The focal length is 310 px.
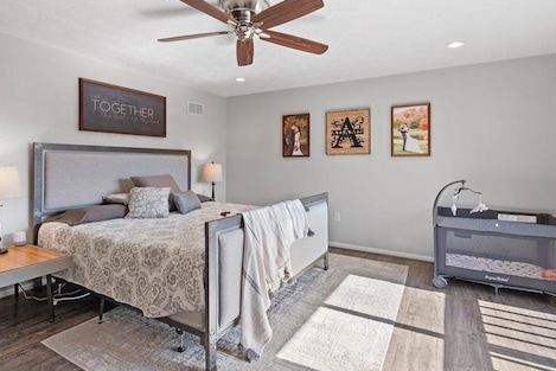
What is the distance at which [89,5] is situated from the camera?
2139 millimetres

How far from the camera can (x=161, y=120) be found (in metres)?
4.18

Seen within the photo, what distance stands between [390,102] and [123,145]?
3.46 meters

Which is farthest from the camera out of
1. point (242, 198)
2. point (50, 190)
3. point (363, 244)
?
point (242, 198)

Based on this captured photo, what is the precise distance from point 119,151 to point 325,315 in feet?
9.45

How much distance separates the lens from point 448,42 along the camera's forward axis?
2.97 m

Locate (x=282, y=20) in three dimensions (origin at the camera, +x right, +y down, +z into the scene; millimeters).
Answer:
(26, -1038, 1885)

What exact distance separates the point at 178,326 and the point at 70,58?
9.65 ft

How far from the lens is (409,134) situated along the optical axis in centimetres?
406

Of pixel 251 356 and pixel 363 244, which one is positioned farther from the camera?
pixel 363 244

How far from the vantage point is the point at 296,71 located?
391 centimetres

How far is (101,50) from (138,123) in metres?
1.02

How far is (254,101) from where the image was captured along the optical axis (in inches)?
202

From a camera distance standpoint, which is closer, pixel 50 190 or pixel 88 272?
pixel 88 272

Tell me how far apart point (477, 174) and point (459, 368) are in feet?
8.06

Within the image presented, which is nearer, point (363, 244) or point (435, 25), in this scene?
point (435, 25)

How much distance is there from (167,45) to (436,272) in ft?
11.5

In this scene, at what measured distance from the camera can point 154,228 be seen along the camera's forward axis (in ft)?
8.92

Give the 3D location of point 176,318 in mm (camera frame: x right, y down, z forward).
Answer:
(-661, 841, 2063)

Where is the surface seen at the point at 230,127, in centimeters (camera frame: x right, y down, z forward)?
(-85, -104, 540)

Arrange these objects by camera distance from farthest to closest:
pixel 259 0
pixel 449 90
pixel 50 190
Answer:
pixel 449 90 > pixel 50 190 > pixel 259 0

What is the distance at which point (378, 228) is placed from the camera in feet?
14.3

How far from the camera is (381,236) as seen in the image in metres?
4.35
